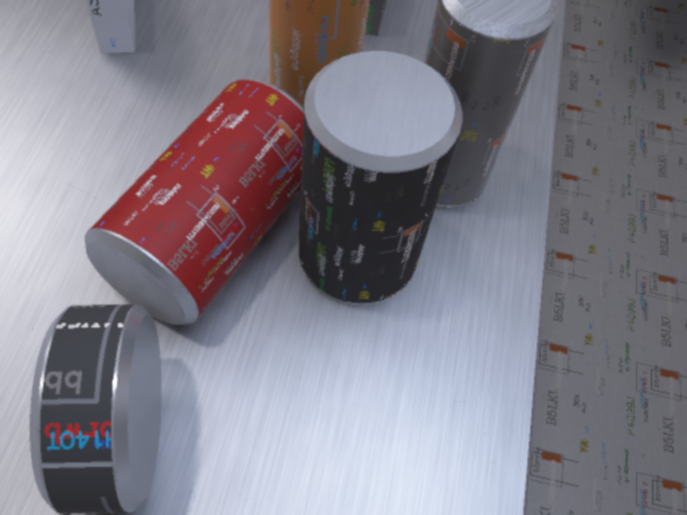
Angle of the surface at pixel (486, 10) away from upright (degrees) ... 90
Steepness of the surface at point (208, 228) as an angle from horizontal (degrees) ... 40
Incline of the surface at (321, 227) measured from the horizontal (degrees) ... 90
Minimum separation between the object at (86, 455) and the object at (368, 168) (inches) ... 3.3
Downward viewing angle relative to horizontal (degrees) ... 59
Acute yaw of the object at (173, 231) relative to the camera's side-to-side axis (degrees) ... 60
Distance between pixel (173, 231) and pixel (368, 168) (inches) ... 3.9
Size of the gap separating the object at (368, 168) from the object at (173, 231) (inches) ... 0.3
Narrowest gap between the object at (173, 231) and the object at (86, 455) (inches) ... 0.5
